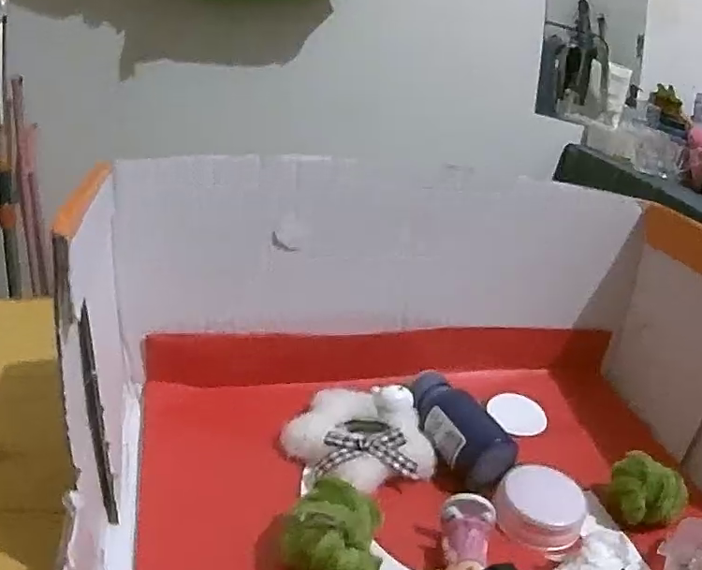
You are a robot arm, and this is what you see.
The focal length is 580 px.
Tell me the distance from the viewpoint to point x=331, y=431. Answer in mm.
213 millimetres.

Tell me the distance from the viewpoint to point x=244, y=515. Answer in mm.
181 millimetres.

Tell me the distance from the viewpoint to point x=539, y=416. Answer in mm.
256 millimetres.

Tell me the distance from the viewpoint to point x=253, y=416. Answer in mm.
231 millimetres.

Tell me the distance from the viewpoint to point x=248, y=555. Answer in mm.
164 millimetres.

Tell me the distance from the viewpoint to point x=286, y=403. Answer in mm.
244 millimetres.

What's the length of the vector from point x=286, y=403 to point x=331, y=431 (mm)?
37 millimetres.

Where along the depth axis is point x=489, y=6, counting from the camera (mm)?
1010 millimetres.

